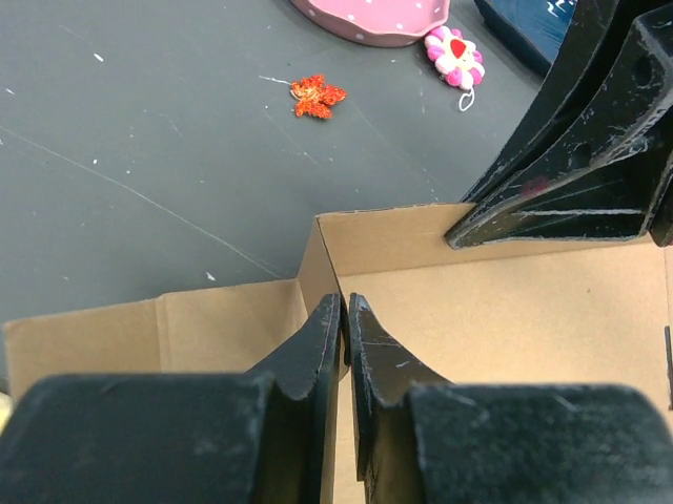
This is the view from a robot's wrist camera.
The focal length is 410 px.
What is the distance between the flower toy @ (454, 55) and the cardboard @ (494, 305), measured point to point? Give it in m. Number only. 0.280
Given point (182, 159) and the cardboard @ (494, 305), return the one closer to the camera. cardboard @ (494, 305)
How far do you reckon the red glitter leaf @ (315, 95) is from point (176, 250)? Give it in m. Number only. 0.171
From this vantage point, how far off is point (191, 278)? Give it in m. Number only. 0.251
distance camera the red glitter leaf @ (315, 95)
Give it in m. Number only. 0.334
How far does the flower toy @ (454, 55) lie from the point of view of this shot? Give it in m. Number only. 0.399
